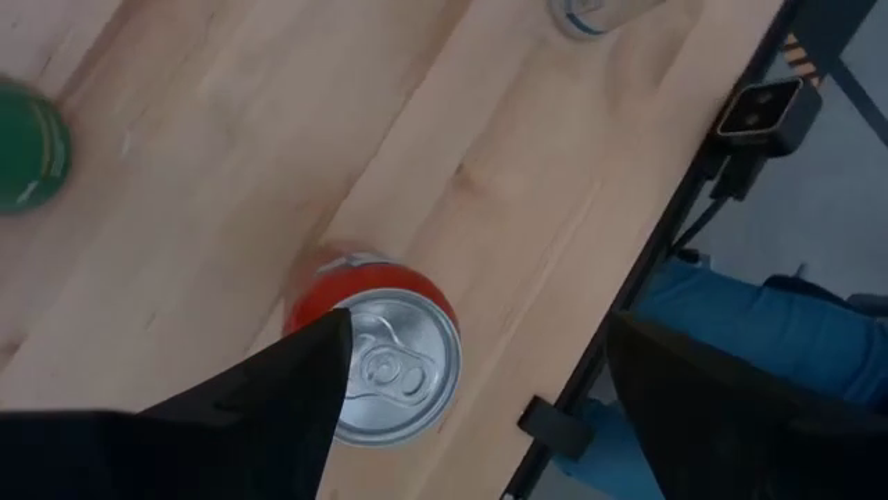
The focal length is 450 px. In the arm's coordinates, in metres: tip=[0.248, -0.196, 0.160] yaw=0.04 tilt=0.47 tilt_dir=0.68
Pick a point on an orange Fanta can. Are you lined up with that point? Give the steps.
Orange Fanta can: pixel (382, 353)
Spot straight below the gripper: (425, 302)
Gap right in the picture ≈ -0.016 m
Gap up in the picture ≈ -0.015 m
Picture right, in the arm's axes = (cos(yaw), sin(yaw)) = (cos(0.04), sin(0.04)) = (0.999, 0.040)
Picture up, in the arm's axes = (-sin(yaw), cos(yaw)) = (-0.040, 0.999)
Move = gap right × picture right + gap up × picture up = -0.016 × (0.999, 0.040) + (-0.015) × (-0.040, 0.999) = (-0.015, -0.016) m
Target = tip + move = (0.248, -0.196) + (-0.015, -0.016) = (0.233, -0.212) m
Distance to move = √((-0.015)² + (-0.016)²) = 0.022 m
Lined up (within 0.02 m)? 0.022 ≥ 0.02, so no
